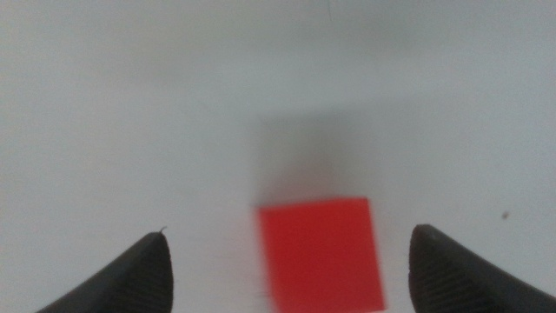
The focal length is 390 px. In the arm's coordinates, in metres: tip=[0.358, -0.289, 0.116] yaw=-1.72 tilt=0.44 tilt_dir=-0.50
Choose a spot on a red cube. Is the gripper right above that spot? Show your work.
Red cube: at (319, 244)
Going straight down, the gripper lands at: (269, 235)
Error right in the image ≈ 0.022 m
Error up in the image ≈ -0.005 m
Image right, in the arm's axes = (cos(yaw), sin(yaw)) = (cos(-1.72), sin(-1.72)) = (-0.149, -0.989)
Image up, in the arm's axes = (-sin(yaw), cos(yaw)) = (0.989, -0.149)
Move = error right * image right + error up * image up = 0.022 * (-0.149, -0.989) + (-0.005) * (0.989, -0.149) = (-0.008, -0.021) m
Goal = tip + move = (0.358, -0.289) + (-0.008, -0.021) = (0.350, -0.310) m
Length of the move = sqrt((-0.008)^2 + (-0.021)^2) = 0.022 m
Lined up (within 0.02 m)? 0.022 >= 0.02, so no
